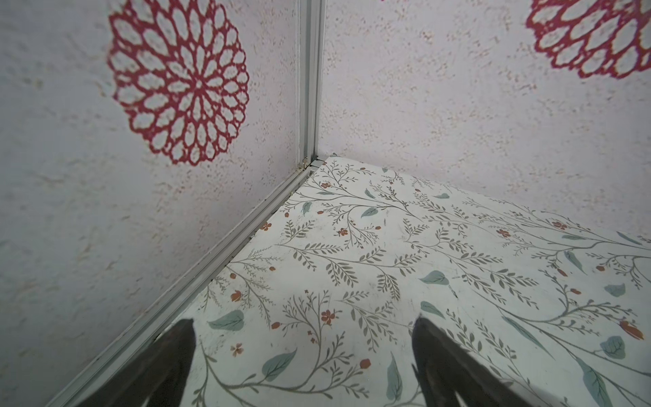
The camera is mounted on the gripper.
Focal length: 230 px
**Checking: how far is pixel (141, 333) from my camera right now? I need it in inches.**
8.8 inches or so.

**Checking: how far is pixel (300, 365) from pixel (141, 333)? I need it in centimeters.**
I get 16.2 centimeters.

